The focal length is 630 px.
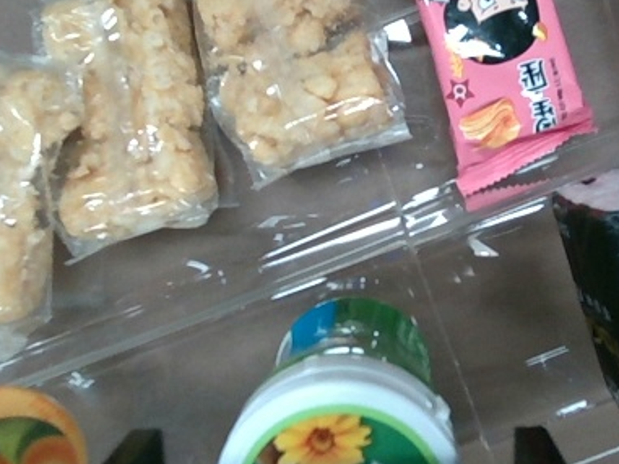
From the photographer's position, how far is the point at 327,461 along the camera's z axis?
0.437 feet

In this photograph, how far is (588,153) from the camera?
10.74 inches

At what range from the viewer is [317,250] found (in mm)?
299

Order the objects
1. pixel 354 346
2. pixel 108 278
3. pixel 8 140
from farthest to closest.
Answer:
pixel 108 278
pixel 8 140
pixel 354 346

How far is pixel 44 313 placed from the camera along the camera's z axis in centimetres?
26.6

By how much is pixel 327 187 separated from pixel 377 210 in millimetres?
26

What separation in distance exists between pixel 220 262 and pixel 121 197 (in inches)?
2.61

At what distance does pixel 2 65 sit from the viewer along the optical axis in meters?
0.26

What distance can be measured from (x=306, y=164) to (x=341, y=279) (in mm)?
76

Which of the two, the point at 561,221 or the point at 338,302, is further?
the point at 338,302

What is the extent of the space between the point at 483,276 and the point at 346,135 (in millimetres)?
106

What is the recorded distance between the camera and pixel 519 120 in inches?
8.72

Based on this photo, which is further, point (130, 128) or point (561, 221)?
point (130, 128)

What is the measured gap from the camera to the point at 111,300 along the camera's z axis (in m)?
0.31

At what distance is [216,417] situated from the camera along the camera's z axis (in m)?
0.32

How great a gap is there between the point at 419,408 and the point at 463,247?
16.9 cm

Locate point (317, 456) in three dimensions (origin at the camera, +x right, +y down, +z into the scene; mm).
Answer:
(2, 47, 133)

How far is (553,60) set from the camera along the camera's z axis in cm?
21.6

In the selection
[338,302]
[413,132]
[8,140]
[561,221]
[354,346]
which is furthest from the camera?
[413,132]

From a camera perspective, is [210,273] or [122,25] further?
[210,273]

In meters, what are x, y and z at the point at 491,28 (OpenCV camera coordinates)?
(0.065, -0.073, 0.216)

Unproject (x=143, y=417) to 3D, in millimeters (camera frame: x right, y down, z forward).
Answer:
(-80, 91, 320)
